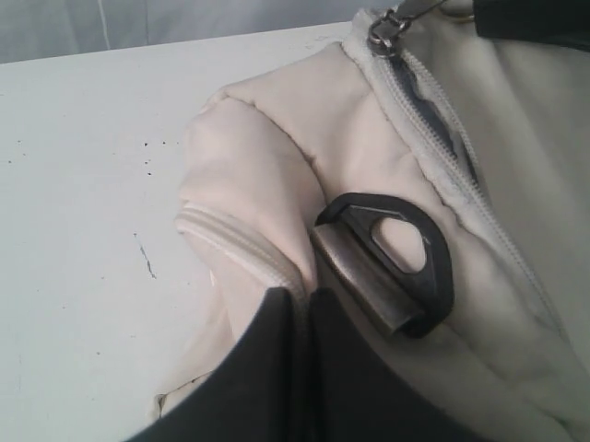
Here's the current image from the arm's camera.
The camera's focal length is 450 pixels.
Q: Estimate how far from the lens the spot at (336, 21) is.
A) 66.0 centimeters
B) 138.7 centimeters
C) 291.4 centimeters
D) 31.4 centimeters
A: A
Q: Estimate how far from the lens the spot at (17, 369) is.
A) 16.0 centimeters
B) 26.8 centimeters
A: B
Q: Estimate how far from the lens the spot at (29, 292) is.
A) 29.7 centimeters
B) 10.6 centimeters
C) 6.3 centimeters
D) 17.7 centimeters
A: A
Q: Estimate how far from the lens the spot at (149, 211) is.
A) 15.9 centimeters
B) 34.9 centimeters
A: B
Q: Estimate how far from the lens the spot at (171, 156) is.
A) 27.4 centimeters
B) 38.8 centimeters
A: B
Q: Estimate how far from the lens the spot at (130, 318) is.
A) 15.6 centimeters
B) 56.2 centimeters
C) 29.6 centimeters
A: C
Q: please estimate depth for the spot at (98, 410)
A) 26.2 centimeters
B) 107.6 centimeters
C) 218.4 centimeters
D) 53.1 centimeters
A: A
